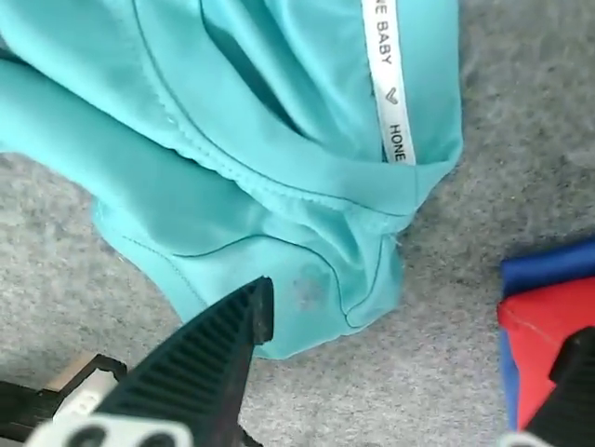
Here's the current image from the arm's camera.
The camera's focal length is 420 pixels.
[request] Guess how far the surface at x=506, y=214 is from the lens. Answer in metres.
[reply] 0.165 m.
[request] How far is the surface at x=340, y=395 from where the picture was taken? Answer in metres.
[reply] 0.238 m.
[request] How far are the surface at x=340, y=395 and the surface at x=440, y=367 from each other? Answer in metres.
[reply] 0.059 m.
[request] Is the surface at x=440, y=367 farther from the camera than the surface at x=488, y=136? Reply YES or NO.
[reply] YES.
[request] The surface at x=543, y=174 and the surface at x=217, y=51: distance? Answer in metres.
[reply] 0.123 m.
